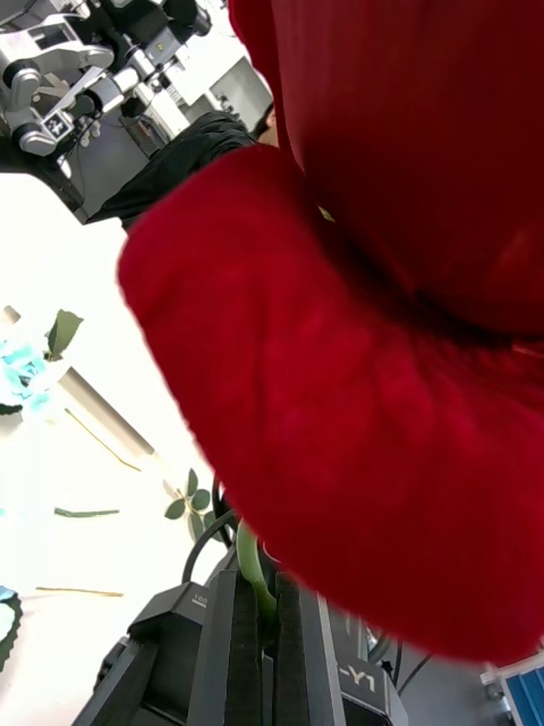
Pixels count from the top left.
please estimate depth for pixel (76, 118)

1.7 metres.

the camera and pixel (36, 707) less than 0.8 metres apart?

Yes.

Tell me the distance from the viewpoint to pixel (107, 183).

3.3 metres.

What is the distance between the camera and pixel (44, 615)?

0.4 metres.

When you look at this picture and think about how far things are from the camera, which would you say is nearer, pixel (107, 87) or pixel (94, 165)?

Pixel (107, 87).

Guess how far pixel (121, 466) is from the lens.

0.6 metres.

If you stretched a string from pixel (44, 615) straight to pixel (107, 87), how long would it be?

1.9 metres.

